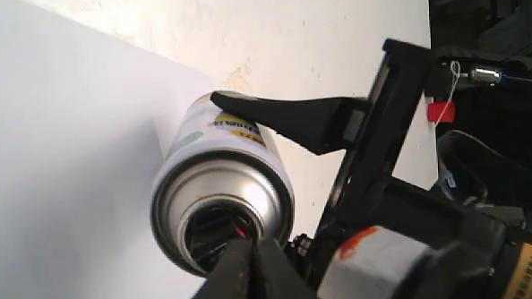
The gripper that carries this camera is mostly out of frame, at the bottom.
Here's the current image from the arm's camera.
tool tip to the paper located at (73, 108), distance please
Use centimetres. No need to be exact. approximately 18 centimetres
